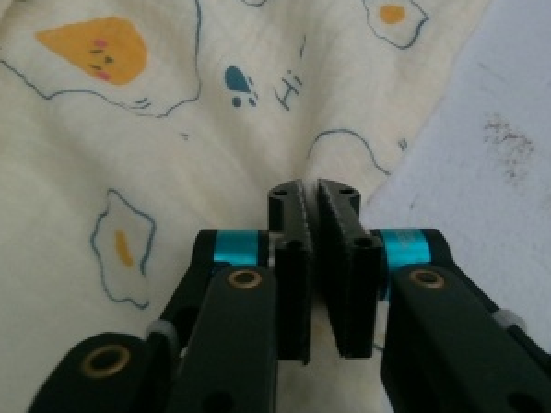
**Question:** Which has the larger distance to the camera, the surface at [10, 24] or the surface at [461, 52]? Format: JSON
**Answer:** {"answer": "surface at [461, 52]"}

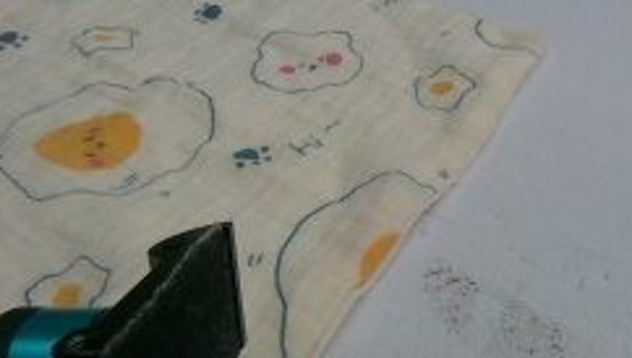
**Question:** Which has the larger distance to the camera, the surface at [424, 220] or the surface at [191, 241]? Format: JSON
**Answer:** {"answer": "surface at [424, 220]"}

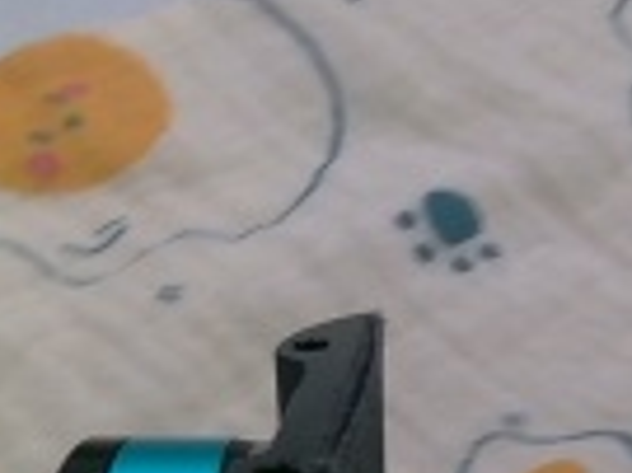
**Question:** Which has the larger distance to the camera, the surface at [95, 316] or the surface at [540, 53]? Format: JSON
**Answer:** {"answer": "surface at [540, 53]"}

